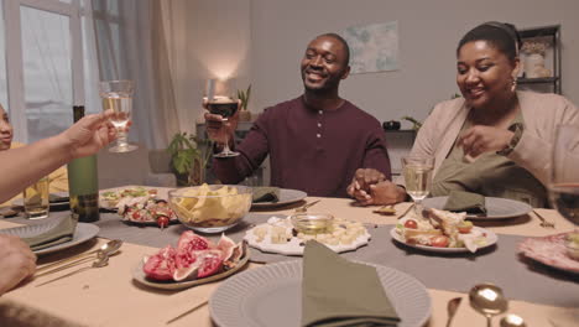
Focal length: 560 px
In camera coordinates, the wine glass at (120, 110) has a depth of 5 ft.
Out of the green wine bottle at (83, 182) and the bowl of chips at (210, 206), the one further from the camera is the green wine bottle.
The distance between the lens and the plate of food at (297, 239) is 4 ft.
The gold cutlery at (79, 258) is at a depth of 4 ft.
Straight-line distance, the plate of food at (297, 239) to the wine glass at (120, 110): 2 ft.
